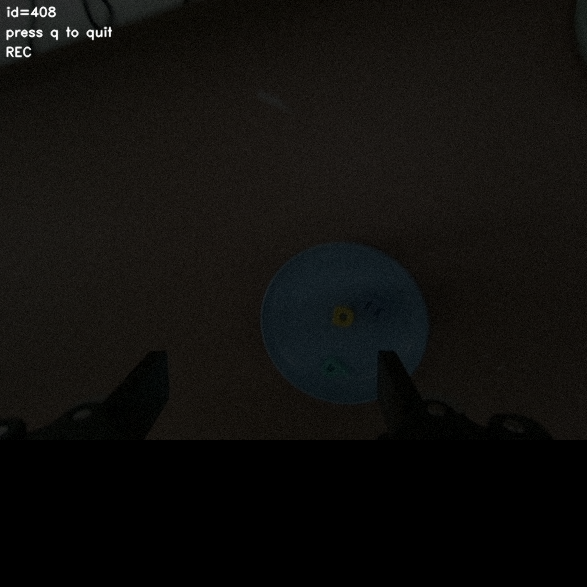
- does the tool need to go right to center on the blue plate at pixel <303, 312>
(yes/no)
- yes
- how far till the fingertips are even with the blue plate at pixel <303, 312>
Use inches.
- around 11 inches
